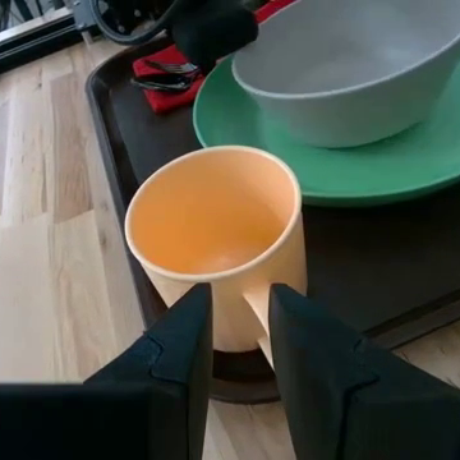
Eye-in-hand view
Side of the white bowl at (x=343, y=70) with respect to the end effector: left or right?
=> Right
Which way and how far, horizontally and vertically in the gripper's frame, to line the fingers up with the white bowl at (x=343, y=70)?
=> 11.2cm right; 6.7cm up
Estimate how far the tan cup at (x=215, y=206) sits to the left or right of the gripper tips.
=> 0.7cm left
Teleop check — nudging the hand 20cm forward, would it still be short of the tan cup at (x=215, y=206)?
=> No
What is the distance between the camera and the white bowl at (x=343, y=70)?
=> About 37.7cm
